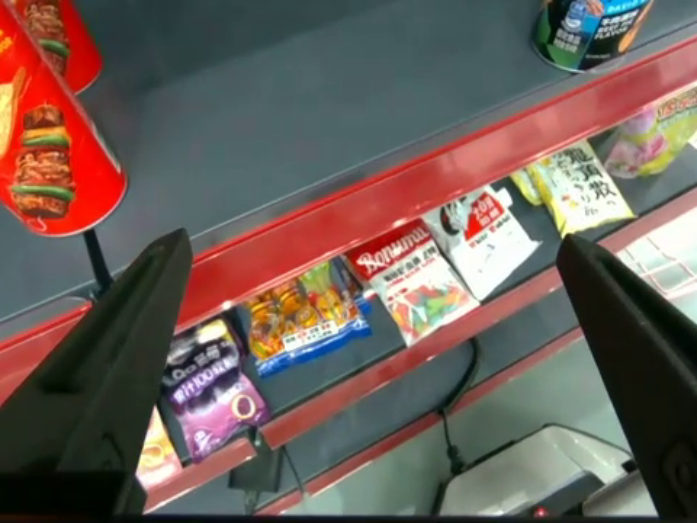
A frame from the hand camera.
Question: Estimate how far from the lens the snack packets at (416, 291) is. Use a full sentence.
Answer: The snack packets at (416, 291) appear at a camera distance of 0.68 m.

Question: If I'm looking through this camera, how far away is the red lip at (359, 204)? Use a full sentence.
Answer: From the viewpoint of this photo, the red lip at (359, 204) is 0.29 m away.

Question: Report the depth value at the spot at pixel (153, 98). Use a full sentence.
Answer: Looking through the camera, the spot at pixel (153, 98) is about 0.33 m away.

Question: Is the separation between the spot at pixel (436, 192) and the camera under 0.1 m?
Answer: No.

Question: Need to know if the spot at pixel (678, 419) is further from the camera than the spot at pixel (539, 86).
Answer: No.

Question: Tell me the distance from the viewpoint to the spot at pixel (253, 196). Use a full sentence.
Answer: The scene depth at the spot at pixel (253, 196) is 0.28 m.

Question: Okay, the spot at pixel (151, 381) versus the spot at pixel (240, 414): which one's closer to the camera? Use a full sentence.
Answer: Of the spot at pixel (151, 381) and the spot at pixel (240, 414), the shallower in depth is the spot at pixel (151, 381).

